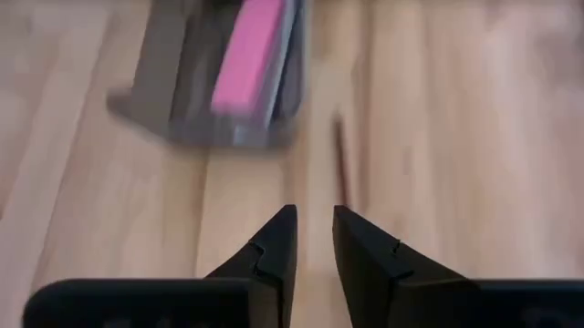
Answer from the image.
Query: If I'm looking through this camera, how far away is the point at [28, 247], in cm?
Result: Its depth is about 26.2 cm.
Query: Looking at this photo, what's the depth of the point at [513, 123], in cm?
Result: Maybe 27.9 cm.
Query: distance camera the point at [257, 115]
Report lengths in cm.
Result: 21.1 cm or so.
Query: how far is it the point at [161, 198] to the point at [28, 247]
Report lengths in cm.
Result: That's roughly 12.4 cm.
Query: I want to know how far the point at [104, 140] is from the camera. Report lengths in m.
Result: The depth is 0.291 m.
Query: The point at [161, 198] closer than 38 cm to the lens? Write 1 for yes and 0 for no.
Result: 1
